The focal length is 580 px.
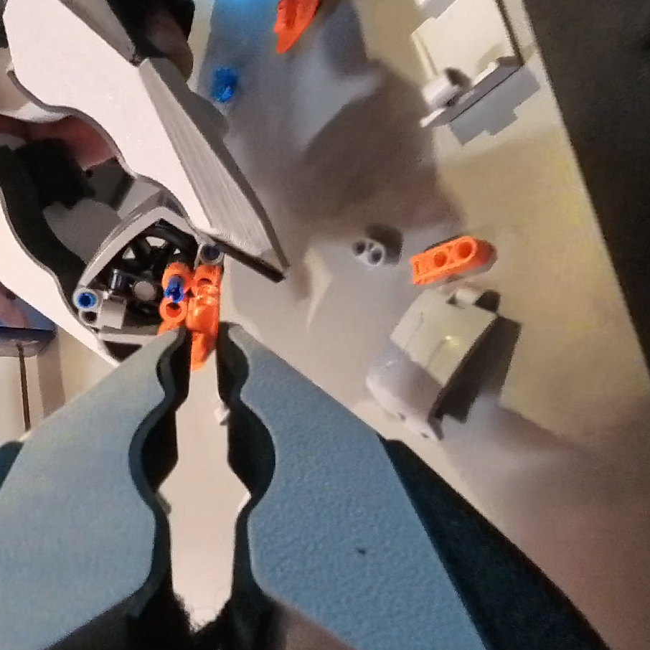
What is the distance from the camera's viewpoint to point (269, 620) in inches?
2.57

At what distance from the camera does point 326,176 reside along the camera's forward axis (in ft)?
0.760

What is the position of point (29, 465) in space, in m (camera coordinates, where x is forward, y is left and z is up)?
(0.080, 0.046, -0.022)

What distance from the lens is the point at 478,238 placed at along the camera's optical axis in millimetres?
184

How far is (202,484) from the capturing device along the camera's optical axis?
27.9 cm

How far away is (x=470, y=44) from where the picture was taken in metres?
0.189

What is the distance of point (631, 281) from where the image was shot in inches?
5.56

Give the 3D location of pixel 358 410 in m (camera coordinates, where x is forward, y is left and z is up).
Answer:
(0.211, -0.010, -0.032)

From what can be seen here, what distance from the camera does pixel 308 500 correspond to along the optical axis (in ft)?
0.270

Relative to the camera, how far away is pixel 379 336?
206mm

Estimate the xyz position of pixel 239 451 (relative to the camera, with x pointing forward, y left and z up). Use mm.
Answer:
(106, 17, -24)

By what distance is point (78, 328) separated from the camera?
0.182 meters

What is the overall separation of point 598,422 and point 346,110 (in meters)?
0.136
